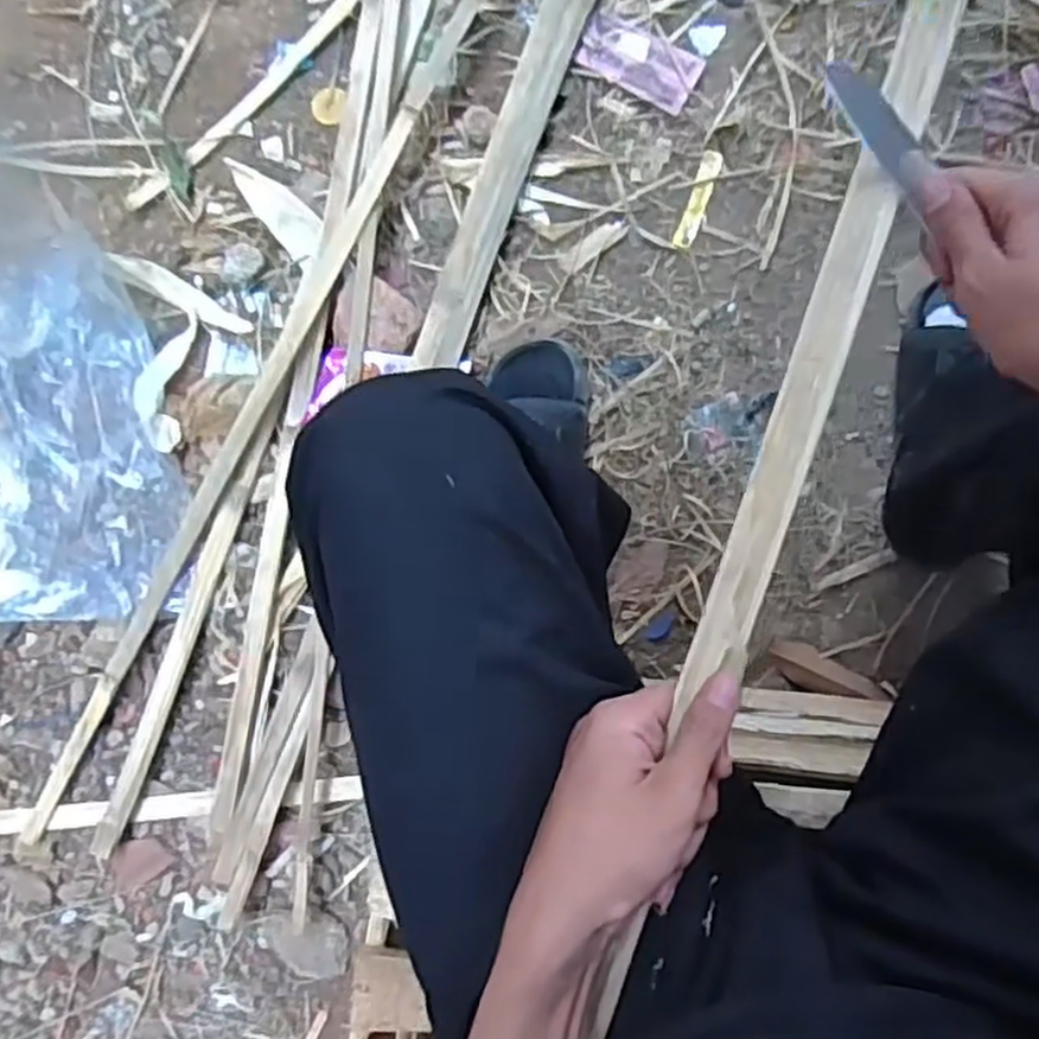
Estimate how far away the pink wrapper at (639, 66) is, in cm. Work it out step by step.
Edges: (584, 34), (693, 91)
Physical span ≈ 11.7 cm
Span in pixels = √((693 − 584)² + (91 − 34)²) = 123 px
Focal length ≈ 860 px
Depth = focal length × physical span ÷ span in pixels = 860 × 11.7 ÷ 123 = 81.8 cm
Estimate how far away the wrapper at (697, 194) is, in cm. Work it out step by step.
Edges: (717, 151), (680, 250)
Physical span ≈ 10.2 cm
Span in pixels = √((717 − 680)² + (250 − 151)²) = 106 px
Depth = focal length × physical span ÷ span in pixels = 860 × 10.2 ÷ 106 = 82.8 cm
